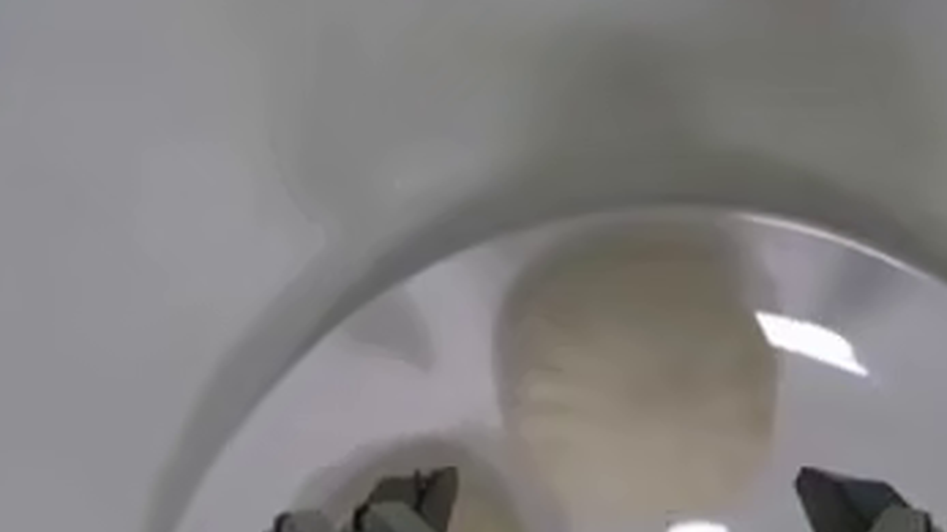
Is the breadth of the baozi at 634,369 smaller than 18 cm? Yes.
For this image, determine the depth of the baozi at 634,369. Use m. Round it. It's 0.27 m away.
